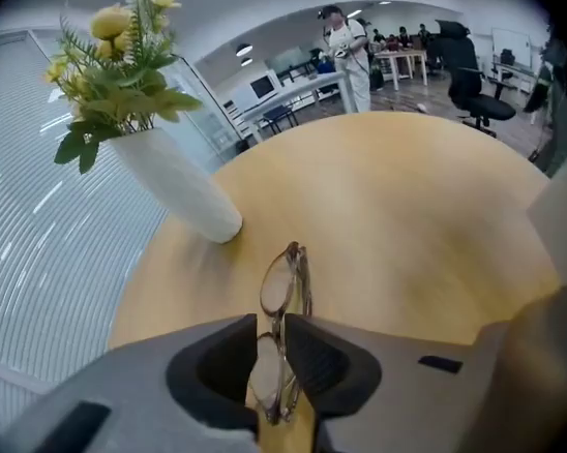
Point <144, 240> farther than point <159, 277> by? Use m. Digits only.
0.293
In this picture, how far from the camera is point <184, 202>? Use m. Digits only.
0.183
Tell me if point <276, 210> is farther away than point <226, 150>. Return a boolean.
false
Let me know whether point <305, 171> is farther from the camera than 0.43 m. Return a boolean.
false
